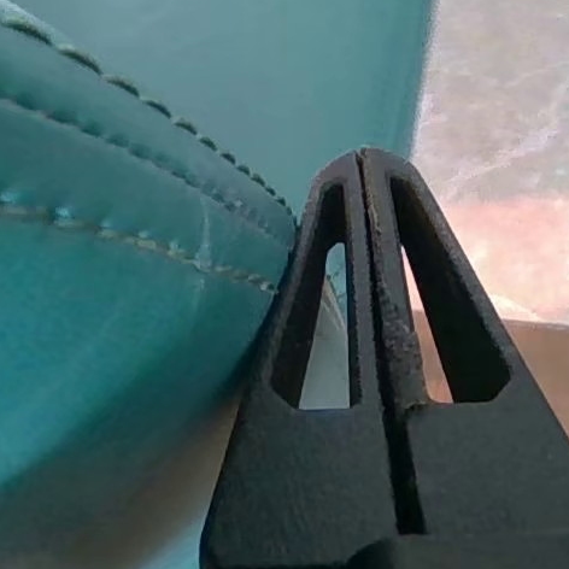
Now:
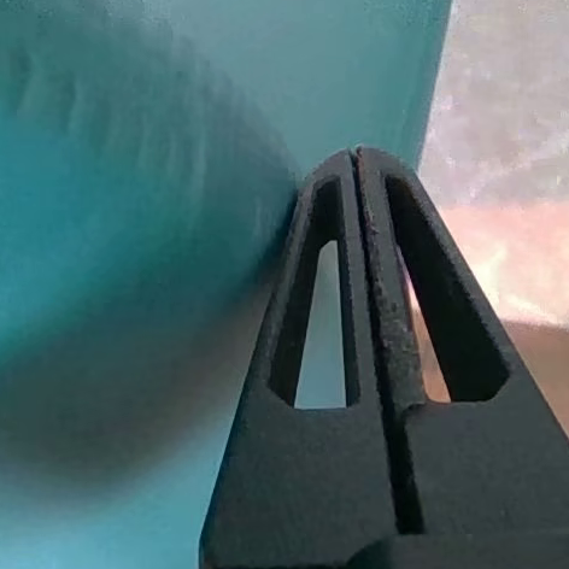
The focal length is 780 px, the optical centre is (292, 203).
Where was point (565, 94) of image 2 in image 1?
[544, 91]
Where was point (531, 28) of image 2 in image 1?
[508, 25]
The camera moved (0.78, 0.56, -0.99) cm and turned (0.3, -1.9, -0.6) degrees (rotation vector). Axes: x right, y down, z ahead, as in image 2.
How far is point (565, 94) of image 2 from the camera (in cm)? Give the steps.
Same point in image 1: (544, 91)
Lens distortion: small
Without the rotation = (544, 91) rotated by (-0.3, 1.9, 0.6) degrees = (574, 97)
Shift in x = 574 - 565 = 9 px, too small to triangulate
Depth by eye ~ 108.8 cm
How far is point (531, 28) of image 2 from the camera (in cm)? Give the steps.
Same point in image 1: (508, 25)
Lens distortion: small
Without the rotation = (508, 25) rotated by (-0.3, 1.9, 0.6) degrees = (538, 30)
Shift in x = 538 - 531 = 7 px, too small to triangulate
Depth by eye ~ 117.9 cm
